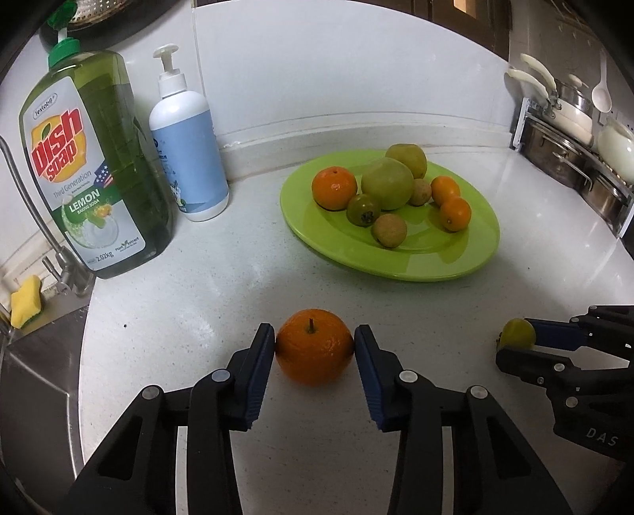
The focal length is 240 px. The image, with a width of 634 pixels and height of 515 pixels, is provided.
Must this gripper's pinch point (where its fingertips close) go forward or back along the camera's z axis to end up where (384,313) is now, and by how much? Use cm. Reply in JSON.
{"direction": "forward", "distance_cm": 2.6}

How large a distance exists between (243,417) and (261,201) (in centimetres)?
22.9

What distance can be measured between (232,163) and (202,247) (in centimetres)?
13.4

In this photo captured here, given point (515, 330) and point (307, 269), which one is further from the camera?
point (307, 269)

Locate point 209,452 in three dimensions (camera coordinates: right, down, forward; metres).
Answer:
(-0.026, 0.047, 0.044)

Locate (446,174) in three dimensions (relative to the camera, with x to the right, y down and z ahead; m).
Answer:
(0.165, -0.118, 0.254)

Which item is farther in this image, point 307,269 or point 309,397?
point 307,269

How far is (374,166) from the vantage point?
20.2 centimetres

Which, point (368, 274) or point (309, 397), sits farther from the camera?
point (368, 274)

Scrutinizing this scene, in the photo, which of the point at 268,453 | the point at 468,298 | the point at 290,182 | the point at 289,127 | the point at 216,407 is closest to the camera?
the point at 216,407

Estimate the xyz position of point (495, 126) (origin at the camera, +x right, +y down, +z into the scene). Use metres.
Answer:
(0.449, -0.352, 0.399)

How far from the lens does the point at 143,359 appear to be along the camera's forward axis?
135mm

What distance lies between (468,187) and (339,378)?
253 mm

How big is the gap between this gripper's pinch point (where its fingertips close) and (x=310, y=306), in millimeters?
34

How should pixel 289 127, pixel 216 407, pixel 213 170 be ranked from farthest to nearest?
pixel 289 127
pixel 213 170
pixel 216 407

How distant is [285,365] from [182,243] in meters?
0.17

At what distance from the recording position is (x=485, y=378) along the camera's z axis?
0.380 feet

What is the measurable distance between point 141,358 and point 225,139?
10.40 inches

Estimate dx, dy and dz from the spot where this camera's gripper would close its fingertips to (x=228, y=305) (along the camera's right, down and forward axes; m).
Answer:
(-0.061, -0.009, 0.036)

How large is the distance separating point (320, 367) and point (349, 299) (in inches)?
2.66

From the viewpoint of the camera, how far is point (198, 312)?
0.16 m

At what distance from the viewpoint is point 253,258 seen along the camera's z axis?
0.644ft

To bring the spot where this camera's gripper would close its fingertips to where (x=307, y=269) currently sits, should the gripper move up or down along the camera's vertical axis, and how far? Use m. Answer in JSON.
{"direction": "up", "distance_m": 0.034}

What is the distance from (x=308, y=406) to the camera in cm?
11.8

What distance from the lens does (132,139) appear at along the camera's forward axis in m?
0.14

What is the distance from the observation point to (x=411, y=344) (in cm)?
13.9

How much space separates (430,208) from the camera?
0.23 m
